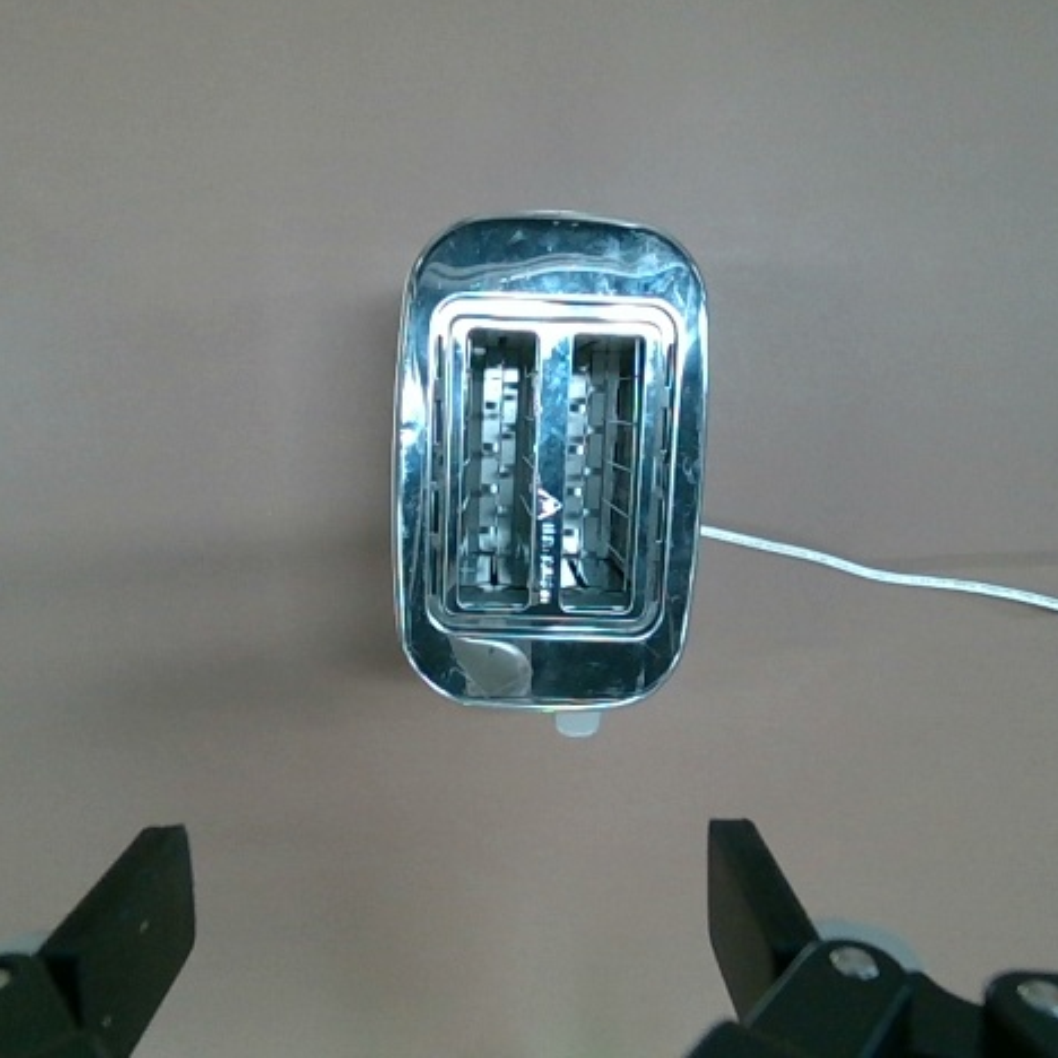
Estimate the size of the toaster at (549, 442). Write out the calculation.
Real size ≈ 24.7 cm
Endpoints: (539, 707), (558, 213)
Size in the image = √((558 - 539)² + (707 - 213)²) = 494 px
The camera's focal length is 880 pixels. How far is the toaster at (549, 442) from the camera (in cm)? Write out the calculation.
Distance from the camera = focal length × real size / size in the image = 880 × 24.7 / 494 = 44.0 cm
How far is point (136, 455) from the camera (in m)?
0.603
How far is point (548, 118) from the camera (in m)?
0.579
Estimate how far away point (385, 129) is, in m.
0.578
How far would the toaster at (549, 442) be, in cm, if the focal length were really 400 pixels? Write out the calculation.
Distance from the camera = focal length × real size / size in the image = 400 × 24.7 / 494 = 20.0 cm
